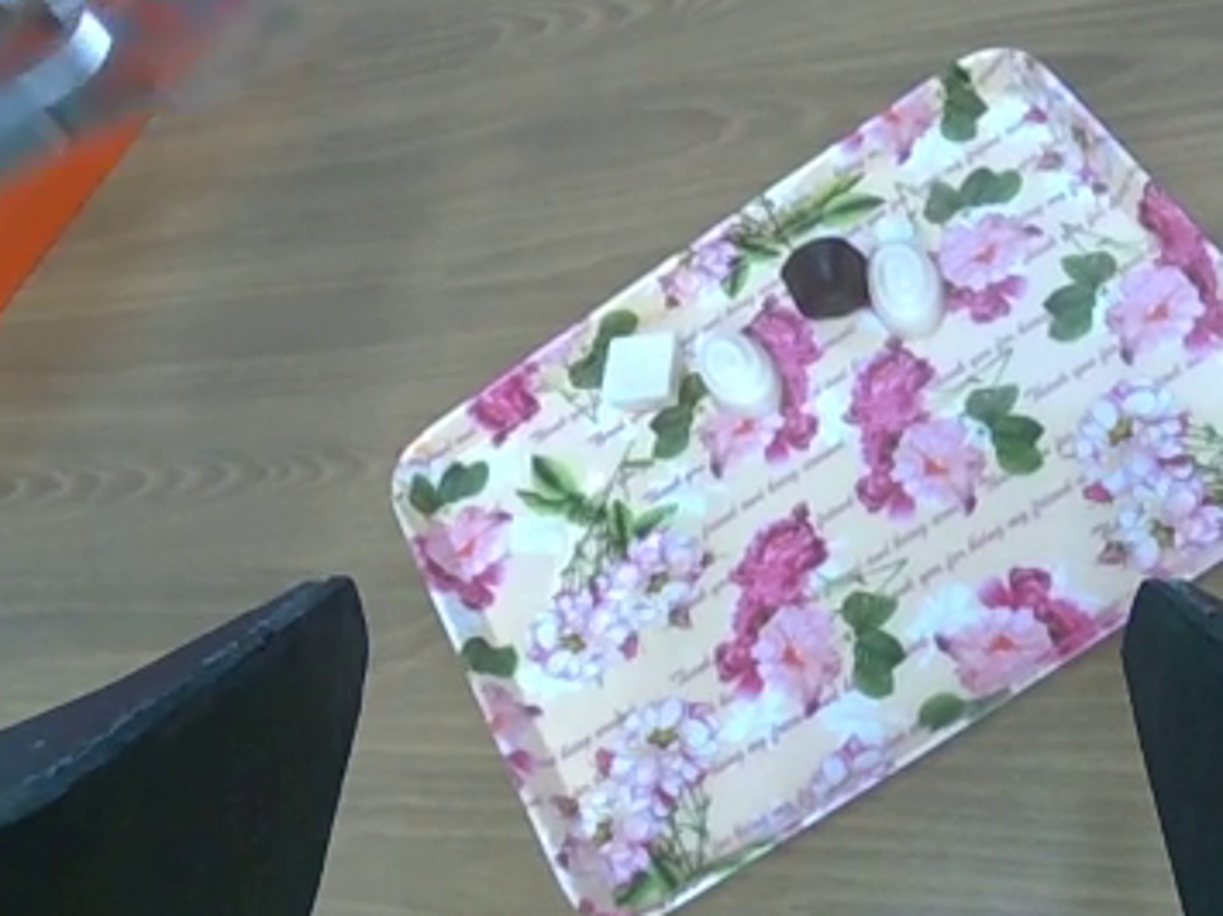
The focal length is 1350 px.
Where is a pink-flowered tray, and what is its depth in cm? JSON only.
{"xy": [1069, 538], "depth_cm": 44.0}
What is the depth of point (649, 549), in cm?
49.1
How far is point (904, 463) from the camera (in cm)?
46.8
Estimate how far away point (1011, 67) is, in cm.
50.4
